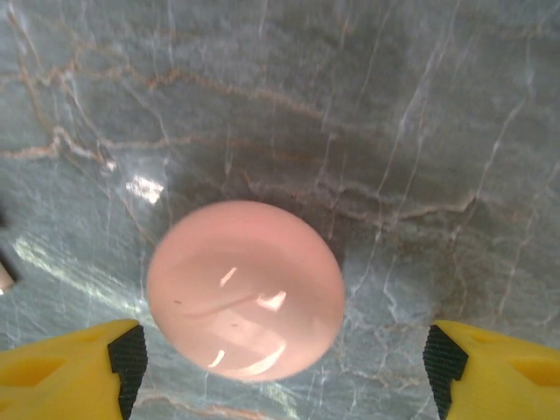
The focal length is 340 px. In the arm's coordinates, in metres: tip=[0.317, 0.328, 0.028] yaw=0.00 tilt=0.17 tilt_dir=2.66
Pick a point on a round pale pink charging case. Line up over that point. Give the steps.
Round pale pink charging case: pixel (246, 286)
Going straight down, the gripper lands at: (284, 335)
Gap right in the image ~ -0.007 m
Gap up in the image ~ 0.022 m
Image right, in the arm's axes = (cos(yaw), sin(yaw)) = (cos(0.00), sin(0.00)) = (1.000, 0.000)
Image up, in the arm's axes = (-sin(yaw), cos(yaw)) = (0.000, 1.000)
Move = gap right * image right + gap up * image up = -0.007 * (1.000, 0.000) + 0.022 * (0.000, 1.000) = (-0.007, 0.022) m
New position = tip + move = (0.317, 0.328) + (-0.007, 0.022) = (0.310, 0.350) m
Length of the move = sqrt((-0.007)**2 + 0.022**2) = 0.023 m
Already lined up (within 0.02 m)? 0.023 >= 0.02, so no
